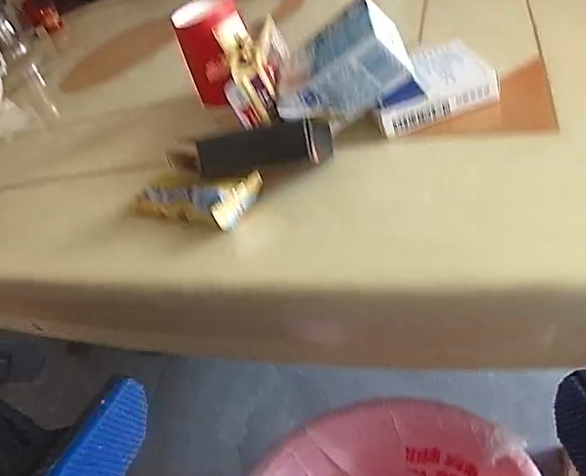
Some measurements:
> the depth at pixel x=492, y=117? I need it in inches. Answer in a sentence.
Pixel x=492, y=117 sits 12.3 in from the camera.
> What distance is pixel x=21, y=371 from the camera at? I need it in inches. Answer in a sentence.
The distance between the lens and pixel x=21, y=371 is 7.5 in.
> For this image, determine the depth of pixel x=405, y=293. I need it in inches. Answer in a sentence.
In this image, the depth of pixel x=405, y=293 is roughly 9.8 in.
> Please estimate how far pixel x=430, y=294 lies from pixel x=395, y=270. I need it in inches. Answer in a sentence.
The actual distance between pixel x=430, y=294 and pixel x=395, y=270 is close to 0.9 in.
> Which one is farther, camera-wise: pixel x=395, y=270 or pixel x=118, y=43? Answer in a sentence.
Of pixel x=395, y=270 and pixel x=118, y=43, the one with the larger depth is pixel x=118, y=43.
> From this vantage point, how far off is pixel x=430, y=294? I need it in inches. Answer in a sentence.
The estimated depth of pixel x=430, y=294 from the camera is 9.6 in.
